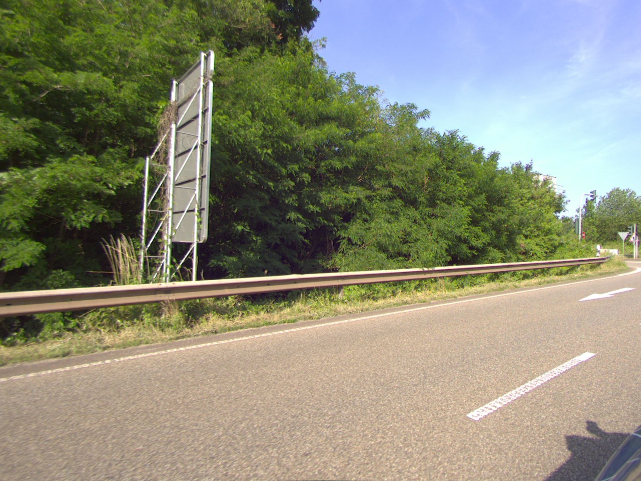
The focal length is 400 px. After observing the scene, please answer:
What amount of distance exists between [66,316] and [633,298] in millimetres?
13904

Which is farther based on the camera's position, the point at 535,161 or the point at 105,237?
the point at 535,161

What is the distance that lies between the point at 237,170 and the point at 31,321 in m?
6.17

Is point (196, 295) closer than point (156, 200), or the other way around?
point (196, 295)

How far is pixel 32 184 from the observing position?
7.80m

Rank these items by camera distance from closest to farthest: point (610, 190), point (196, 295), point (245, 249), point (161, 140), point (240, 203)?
point (196, 295) → point (161, 140) → point (240, 203) → point (245, 249) → point (610, 190)

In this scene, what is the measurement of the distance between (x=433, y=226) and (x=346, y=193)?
164 inches

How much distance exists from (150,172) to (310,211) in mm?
6924

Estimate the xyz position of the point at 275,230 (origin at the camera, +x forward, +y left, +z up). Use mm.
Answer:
(13447, 1499, 336)

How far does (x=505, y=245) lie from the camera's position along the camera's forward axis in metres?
19.6

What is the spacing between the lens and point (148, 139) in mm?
11067

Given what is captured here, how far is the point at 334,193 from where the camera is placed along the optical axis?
48.8 feet

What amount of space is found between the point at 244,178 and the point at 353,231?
535 cm

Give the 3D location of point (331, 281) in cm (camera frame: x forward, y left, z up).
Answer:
(880, -24, -88)

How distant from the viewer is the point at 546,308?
344 inches

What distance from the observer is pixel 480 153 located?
749 inches

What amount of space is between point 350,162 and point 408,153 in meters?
2.89

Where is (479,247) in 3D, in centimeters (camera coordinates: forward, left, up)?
(1861, -748, -31)

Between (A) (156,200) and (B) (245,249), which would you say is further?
(B) (245,249)

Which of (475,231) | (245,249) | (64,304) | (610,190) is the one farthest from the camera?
(610,190)

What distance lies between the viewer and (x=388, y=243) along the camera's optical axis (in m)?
15.5

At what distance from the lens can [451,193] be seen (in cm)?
1609

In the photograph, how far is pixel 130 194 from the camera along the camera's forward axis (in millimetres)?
10891
